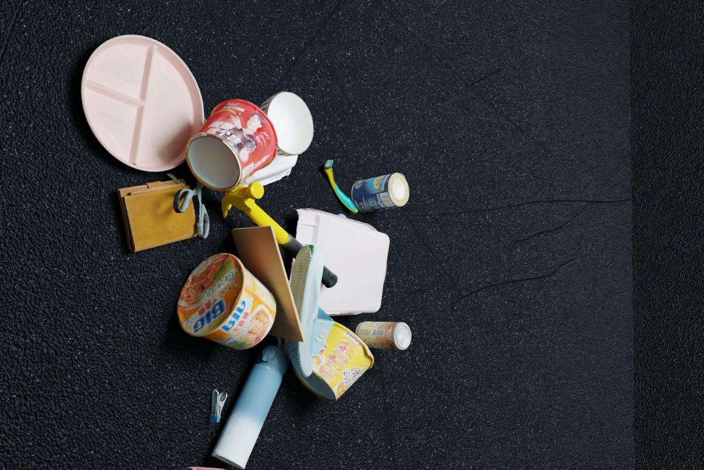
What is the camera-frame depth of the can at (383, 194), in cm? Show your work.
Edges: (351, 196), (409, 188)
Actual span across the line of sight ≈ 13.2 cm
Span in the image = √((409 - 351)² + (196 - 188)²) = 59 px
Focal length ≈ 600 px
Distance = focal length × actual span / span in the image = 600 × 13.2 / 59 = 134.2 cm
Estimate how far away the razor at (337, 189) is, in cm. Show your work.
Edges: (327, 160), (353, 213)
Actual span across the line of sight ≈ 13.0 cm
Span in the image = √((353 - 327)² + (213 - 160)²) = 59 px
Distance = focal length × actual span / span in the image = 600 × 13.0 / 59 = 132.2 cm
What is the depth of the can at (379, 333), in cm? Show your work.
Edges: (355, 333), (411, 334)
Actual span across the line of sight ≈ 12.4 cm
Span in the image = √((411 - 355)² + (334 - 333)²) = 56 px
Distance = focal length × actual span / span in the image = 600 × 12.4 / 56 = 132.9 cm
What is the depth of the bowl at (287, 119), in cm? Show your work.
Edges: (279, 92), (302, 153)
Actual span across the line of sight ≈ 12.1 cm
Span in the image = √((302 - 279)² + (153 - 92)²) = 65 px
Distance = focal length × actual span / span in the image = 600 × 12.1 / 65 = 111.7 cm
